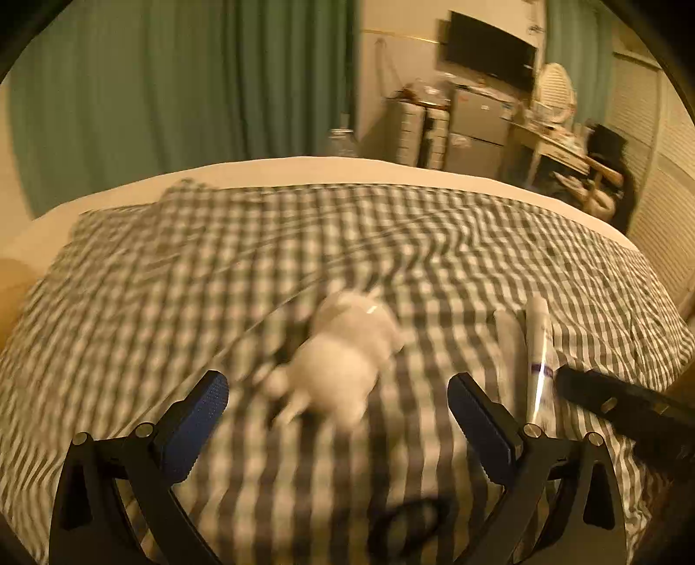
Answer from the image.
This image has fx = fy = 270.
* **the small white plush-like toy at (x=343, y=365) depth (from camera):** 12 cm
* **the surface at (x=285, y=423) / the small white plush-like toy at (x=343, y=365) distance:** 5 cm
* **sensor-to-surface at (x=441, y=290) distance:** 19 cm
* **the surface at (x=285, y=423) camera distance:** 13 cm
